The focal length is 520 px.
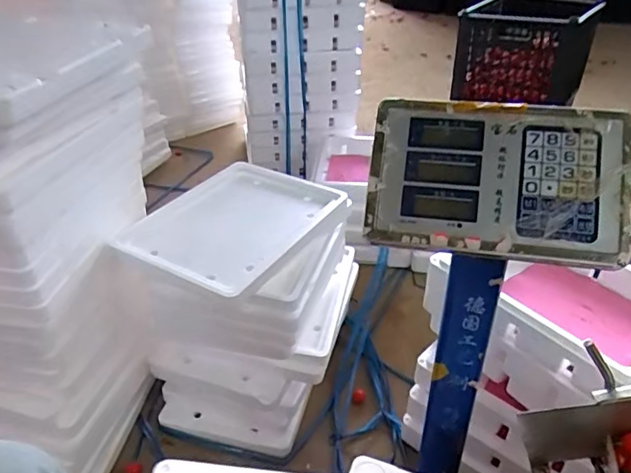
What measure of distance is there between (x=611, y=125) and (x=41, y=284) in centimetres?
70.2

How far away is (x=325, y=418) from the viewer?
3.488ft

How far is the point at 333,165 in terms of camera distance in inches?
65.77

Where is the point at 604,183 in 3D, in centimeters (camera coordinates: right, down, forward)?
(26.5, -4.9, 48.0)

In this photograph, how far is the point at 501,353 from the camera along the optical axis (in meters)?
0.824

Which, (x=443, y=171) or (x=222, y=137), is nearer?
(x=443, y=171)

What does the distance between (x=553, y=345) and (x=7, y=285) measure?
752 millimetres

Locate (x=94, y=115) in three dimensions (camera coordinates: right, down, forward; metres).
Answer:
(-0.330, -0.181, 0.781)

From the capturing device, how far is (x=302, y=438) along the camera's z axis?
102.7cm

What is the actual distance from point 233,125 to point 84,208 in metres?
1.749

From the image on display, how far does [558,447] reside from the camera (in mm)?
577

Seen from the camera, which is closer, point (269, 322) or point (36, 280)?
point (36, 280)

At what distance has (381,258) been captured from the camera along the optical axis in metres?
1.371

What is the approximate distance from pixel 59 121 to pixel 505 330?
71.2 centimetres

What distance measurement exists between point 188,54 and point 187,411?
5.376ft

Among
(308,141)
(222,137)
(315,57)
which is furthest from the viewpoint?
(222,137)

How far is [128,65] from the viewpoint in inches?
31.05

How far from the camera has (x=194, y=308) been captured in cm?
90.7

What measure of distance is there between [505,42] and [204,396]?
4.979 ft

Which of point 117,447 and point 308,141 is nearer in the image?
point 117,447

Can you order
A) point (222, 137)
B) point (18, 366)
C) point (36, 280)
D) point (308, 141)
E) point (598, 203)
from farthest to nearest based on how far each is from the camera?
point (222, 137) > point (308, 141) > point (18, 366) > point (36, 280) > point (598, 203)

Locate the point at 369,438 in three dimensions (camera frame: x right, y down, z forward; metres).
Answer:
(0.105, 0.393, 1.014)

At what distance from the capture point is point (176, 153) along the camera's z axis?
2.176 metres
